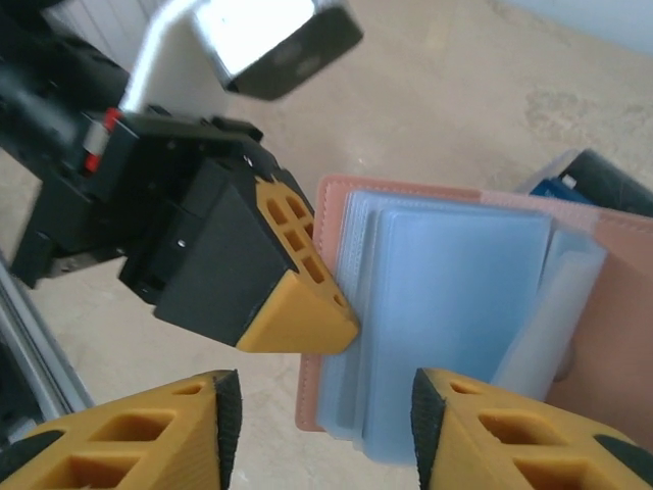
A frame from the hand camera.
The 3D distance between pixel (x=110, y=307) and pixel (x=78, y=230) comes to 31.2 cm.
Along the camera's viewing axis, pixel (x=402, y=39) is 55.5 cm out.
Straight-line distance, pixel (x=347, y=357) to pixel (x=348, y=240): 4.3 cm.
Out of pixel (x=98, y=35) and pixel (x=78, y=230), closest to the camera is pixel (x=78, y=230).
The distance from the camera to pixel (x=348, y=240) comes out to 14.0 cm.
The distance of pixel (x=325, y=308) from pixel (x=402, y=39) is about 53.2 cm.
